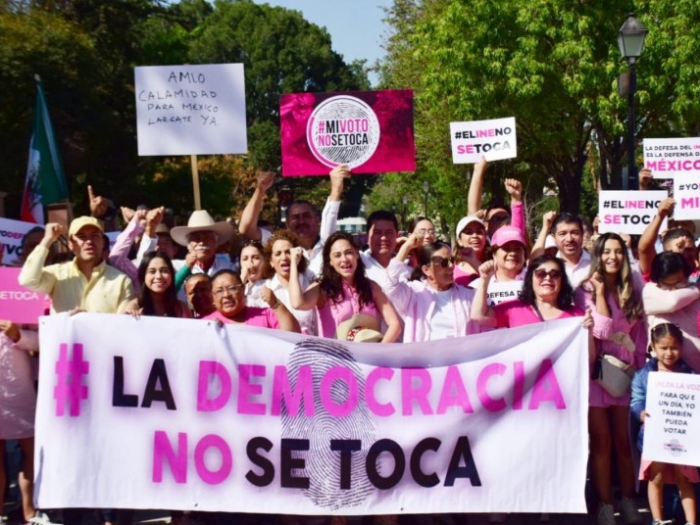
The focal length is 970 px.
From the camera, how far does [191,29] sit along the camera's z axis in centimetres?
6513

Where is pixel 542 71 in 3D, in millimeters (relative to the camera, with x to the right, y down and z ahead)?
(4620, -4596, 23274)

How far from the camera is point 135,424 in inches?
222

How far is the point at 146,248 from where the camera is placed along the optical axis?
22.8ft

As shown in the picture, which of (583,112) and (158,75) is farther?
(583,112)

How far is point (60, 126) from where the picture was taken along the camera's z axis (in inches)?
982

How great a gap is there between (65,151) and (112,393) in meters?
21.3

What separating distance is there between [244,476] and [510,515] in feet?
5.66

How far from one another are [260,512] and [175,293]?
1455 millimetres

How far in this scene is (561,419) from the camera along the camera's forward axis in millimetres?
5637

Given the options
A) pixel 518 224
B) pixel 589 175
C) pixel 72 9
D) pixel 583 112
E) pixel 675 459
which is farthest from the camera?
pixel 589 175

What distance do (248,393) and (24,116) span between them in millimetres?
19821

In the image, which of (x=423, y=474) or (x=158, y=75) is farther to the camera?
(x=158, y=75)

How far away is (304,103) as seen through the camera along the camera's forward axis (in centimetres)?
784

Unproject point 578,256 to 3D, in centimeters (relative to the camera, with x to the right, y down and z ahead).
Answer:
(154, -4, 652)

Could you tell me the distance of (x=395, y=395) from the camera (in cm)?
566

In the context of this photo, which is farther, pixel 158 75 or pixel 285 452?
pixel 158 75

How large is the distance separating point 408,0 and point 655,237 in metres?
29.1

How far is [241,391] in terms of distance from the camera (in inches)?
223

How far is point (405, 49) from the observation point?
112 ft

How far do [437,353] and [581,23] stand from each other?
18632 mm

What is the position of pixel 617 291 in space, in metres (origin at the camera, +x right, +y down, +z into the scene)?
(1.63, 0.18, 5.91)

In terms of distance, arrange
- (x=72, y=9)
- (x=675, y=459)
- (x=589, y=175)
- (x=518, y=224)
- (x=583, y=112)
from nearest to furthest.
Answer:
(x=675, y=459)
(x=518, y=224)
(x=583, y=112)
(x=72, y=9)
(x=589, y=175)
